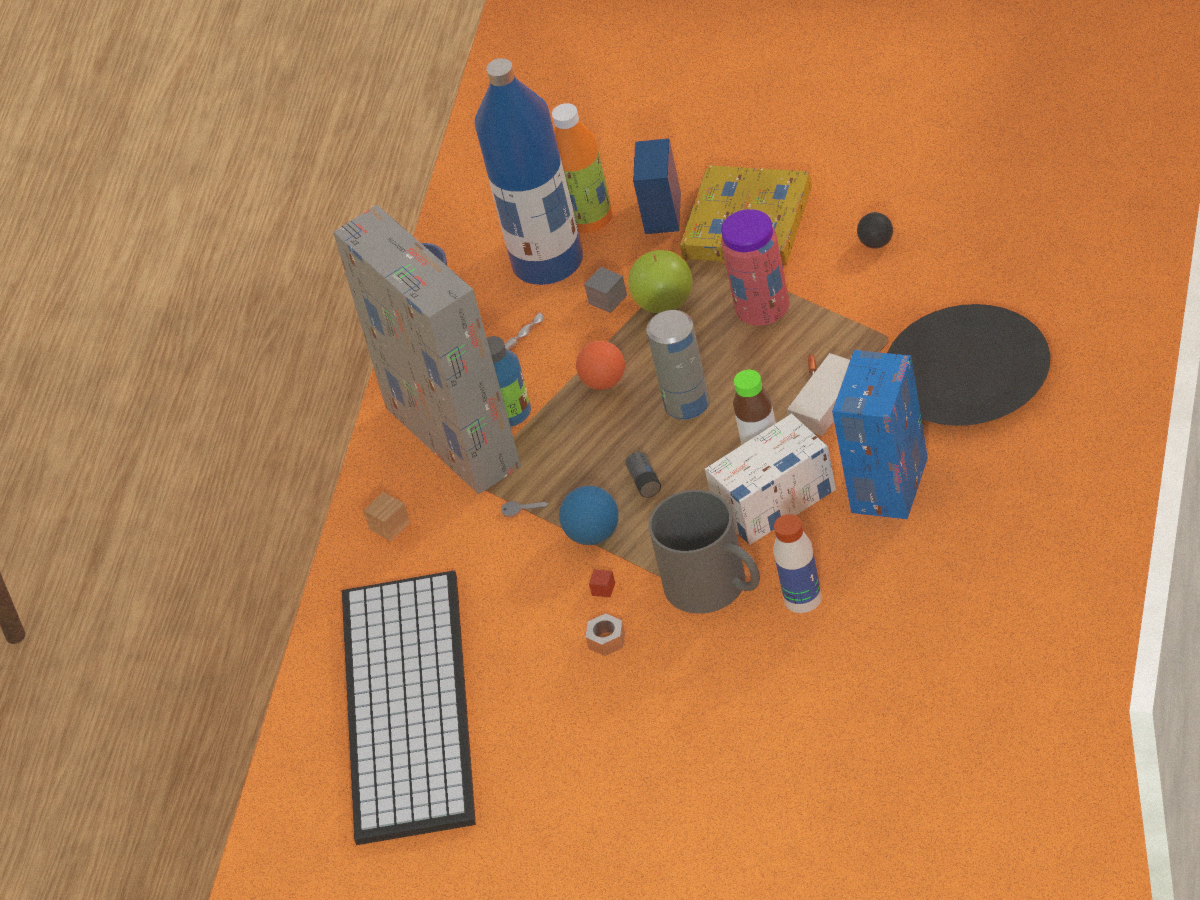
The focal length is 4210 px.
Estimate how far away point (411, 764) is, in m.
4.528
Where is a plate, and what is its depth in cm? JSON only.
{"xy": [974, 362], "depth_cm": 480.8}
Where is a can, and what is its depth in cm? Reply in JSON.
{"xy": [678, 364], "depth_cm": 475.6}
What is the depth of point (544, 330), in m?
4.967
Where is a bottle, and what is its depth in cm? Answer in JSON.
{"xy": [527, 179], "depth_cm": 489.5}
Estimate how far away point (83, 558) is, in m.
5.846
